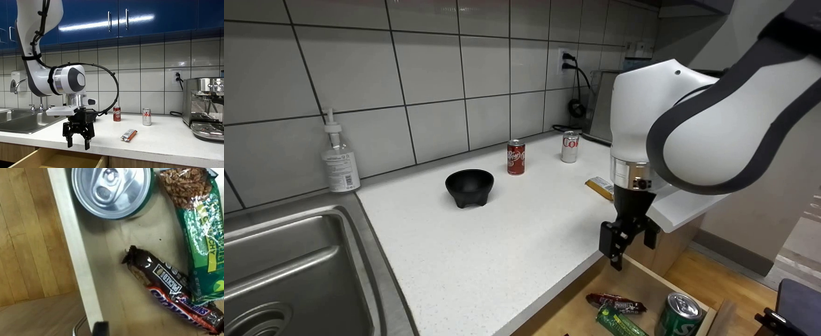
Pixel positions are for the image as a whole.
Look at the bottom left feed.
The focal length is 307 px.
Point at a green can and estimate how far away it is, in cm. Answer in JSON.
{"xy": [111, 180], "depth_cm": 20.8}
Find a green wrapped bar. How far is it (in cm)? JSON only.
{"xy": [209, 246], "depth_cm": 28.1}
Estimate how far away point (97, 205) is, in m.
0.213
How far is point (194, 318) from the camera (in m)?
0.303
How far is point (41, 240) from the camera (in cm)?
104.9
